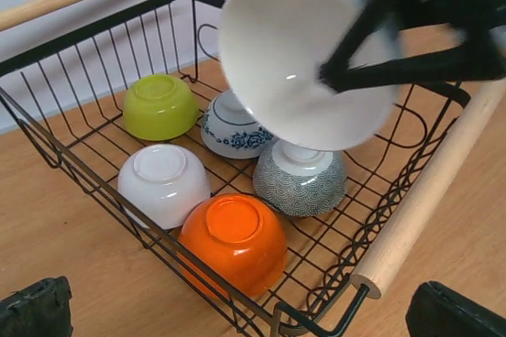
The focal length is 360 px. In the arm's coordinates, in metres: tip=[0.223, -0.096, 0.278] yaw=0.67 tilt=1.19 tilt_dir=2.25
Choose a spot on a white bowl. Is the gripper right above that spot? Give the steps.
White bowl: pixel (286, 20)
Spot straight below the gripper: below the image
Offset right in the image ≈ 0.026 m
Offset up in the image ≈ 0.170 m
Image right, in the arm's axes = (cos(yaw), sin(yaw)) = (cos(0.67), sin(0.67)) = (0.784, 0.621)
Image up, in the arm's axes = (-sin(yaw), cos(yaw)) = (-0.621, 0.784)
Move = offset right * image right + offset up * image up = 0.026 * (0.784, 0.621) + 0.170 * (-0.621, 0.784) = (-0.085, 0.149) m
Goal = tip + move = (0.223, -0.096) + (-0.085, 0.149) = (0.138, 0.053) m
Length of the move = sqrt((-0.085)^2 + 0.149^2) = 0.172 m
Lined up (within 0.02 m)? 0.172 >= 0.02, so no
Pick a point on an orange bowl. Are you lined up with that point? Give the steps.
Orange bowl: pixel (233, 231)
Spot straight below the gripper: below the image
Offset right in the image ≈ -0.010 m
Offset up in the image ≈ 0.150 m
Image right, in the arm's axes = (cos(yaw), sin(yaw)) = (cos(0.67), sin(0.67)) = (0.784, 0.621)
Image up, in the arm's axes = (-sin(yaw), cos(yaw)) = (-0.621, 0.784)
Move = offset right * image right + offset up * image up = -0.010 * (0.784, 0.621) + 0.150 * (-0.621, 0.784) = (-0.101, 0.111) m
Goal = tip + move = (0.223, -0.096) + (-0.101, 0.111) = (0.122, 0.015) m
Length of the move = sqrt((-0.101)^2 + 0.111^2) = 0.150 m
Lined up (within 0.02 m)? 0.150 >= 0.02, so no
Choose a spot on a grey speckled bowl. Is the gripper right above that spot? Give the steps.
Grey speckled bowl: pixel (302, 180)
Spot straight below the gripper: below the image
Offset right in the image ≈ 0.064 m
Offset up in the image ≈ 0.226 m
Image right, in the arm's axes = (cos(yaw), sin(yaw)) = (cos(0.67), sin(0.67)) = (0.784, 0.621)
Image up, in the arm's axes = (-sin(yaw), cos(yaw)) = (-0.621, 0.784)
Move = offset right * image right + offset up * image up = 0.064 * (0.784, 0.621) + 0.226 * (-0.621, 0.784) = (-0.090, 0.217) m
Goal = tip + move = (0.223, -0.096) + (-0.090, 0.217) = (0.133, 0.121) m
Length of the move = sqrt((-0.090)^2 + 0.217^2) = 0.235 m
Lined up (within 0.02 m)? 0.235 >= 0.02, so no
